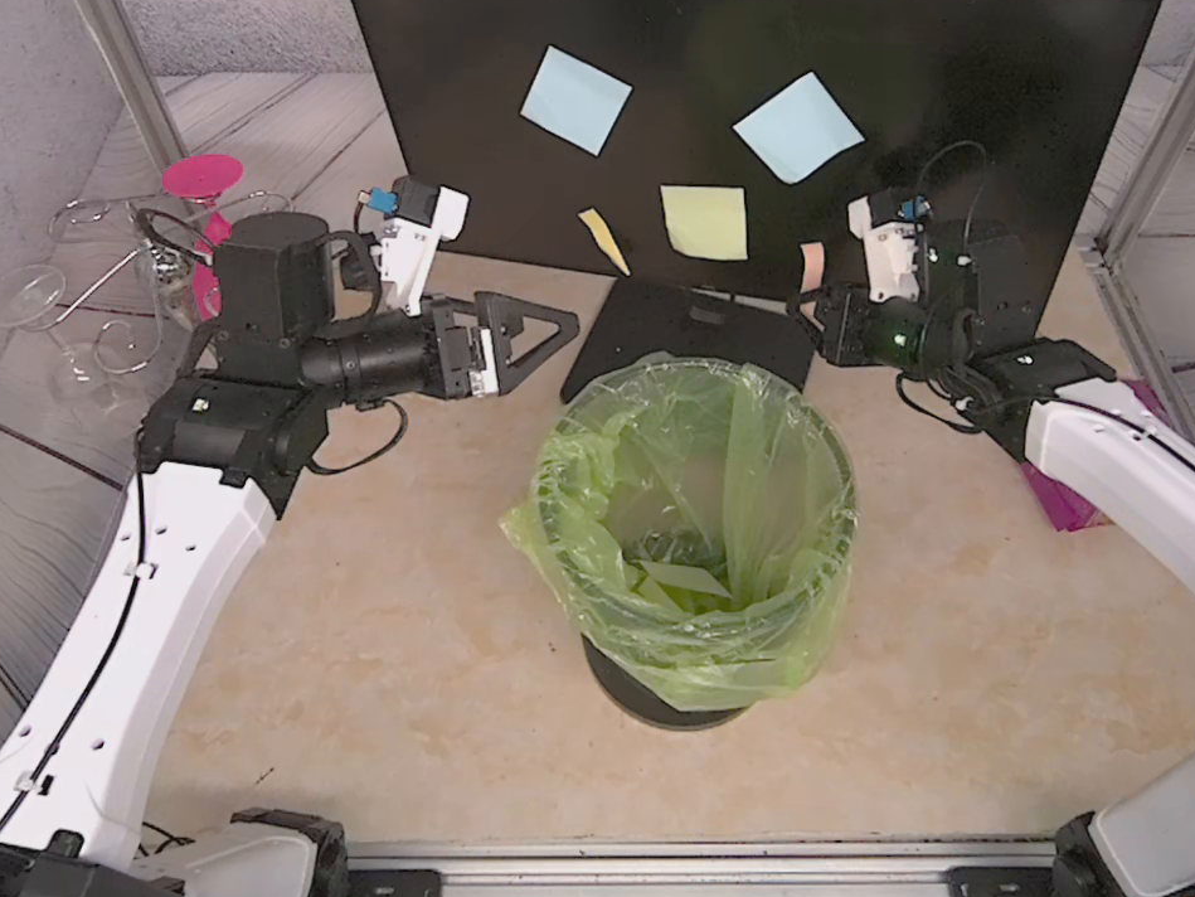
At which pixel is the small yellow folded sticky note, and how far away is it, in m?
(596, 226), 0.921 m
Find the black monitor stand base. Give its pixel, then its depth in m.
(644, 319), 1.141 m
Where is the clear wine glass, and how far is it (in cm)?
(120, 345), 77.9 cm
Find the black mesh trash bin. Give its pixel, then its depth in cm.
(694, 718), 84.8 cm
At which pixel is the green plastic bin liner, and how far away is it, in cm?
(695, 518), 87.5 cm
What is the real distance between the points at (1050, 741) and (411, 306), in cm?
68.1
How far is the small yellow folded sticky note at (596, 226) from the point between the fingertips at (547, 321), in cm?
25.2
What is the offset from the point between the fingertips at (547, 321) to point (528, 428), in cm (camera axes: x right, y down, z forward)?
-1.8, 8.3, 4.6
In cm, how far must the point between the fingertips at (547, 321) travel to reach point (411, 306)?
11.0
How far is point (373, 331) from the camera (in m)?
0.606
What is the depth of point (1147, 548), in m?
0.542
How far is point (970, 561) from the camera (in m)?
0.946
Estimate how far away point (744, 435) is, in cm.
77.7
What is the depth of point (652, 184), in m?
0.862
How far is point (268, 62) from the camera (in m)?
1.070
